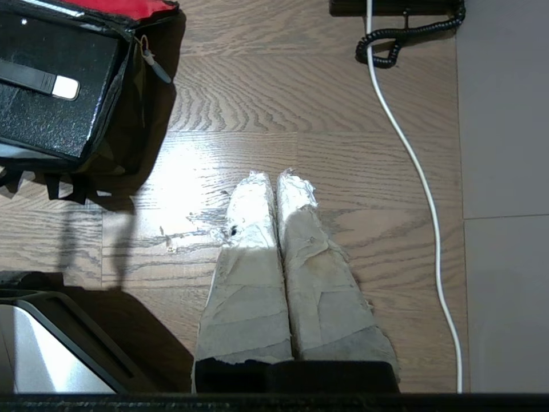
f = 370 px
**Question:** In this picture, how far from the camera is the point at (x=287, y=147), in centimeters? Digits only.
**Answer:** 62

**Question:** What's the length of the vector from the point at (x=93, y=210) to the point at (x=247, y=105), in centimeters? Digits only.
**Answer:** 31

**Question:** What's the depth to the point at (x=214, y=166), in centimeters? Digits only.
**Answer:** 61

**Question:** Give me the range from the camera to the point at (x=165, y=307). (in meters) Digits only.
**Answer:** 0.58

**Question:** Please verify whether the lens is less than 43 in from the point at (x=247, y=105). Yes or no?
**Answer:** yes

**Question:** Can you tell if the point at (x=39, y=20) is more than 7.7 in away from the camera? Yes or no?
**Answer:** yes

